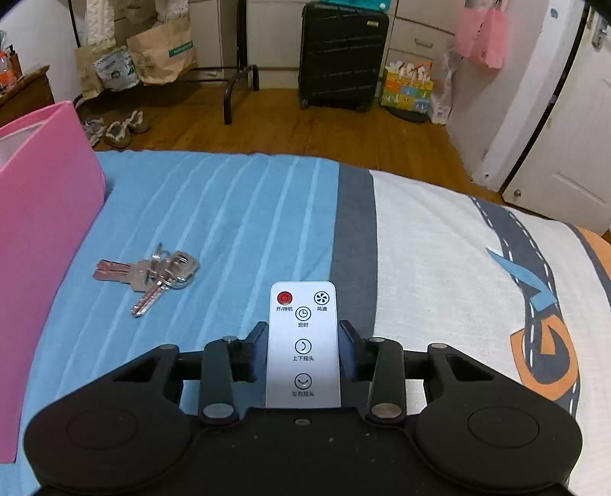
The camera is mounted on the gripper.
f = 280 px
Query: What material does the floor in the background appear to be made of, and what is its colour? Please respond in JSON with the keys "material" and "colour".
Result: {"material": "wood", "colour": "brown"}
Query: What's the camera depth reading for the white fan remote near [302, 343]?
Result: 136 mm.
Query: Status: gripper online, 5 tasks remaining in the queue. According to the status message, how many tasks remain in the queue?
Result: 5 tasks
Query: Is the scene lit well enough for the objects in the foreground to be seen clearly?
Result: Yes, the lighting is sufficient for the foreground objects to be seen clearly.
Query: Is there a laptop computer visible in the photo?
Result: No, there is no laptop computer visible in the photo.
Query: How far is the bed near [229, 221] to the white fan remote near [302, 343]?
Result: 135 mm.
